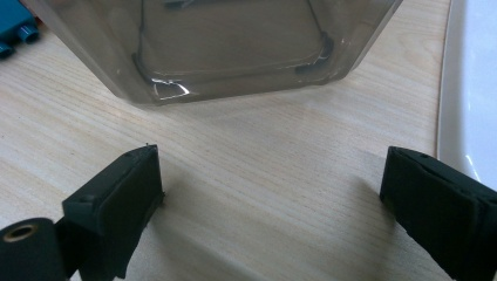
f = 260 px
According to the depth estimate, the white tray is 10.8 centimetres from the camera.
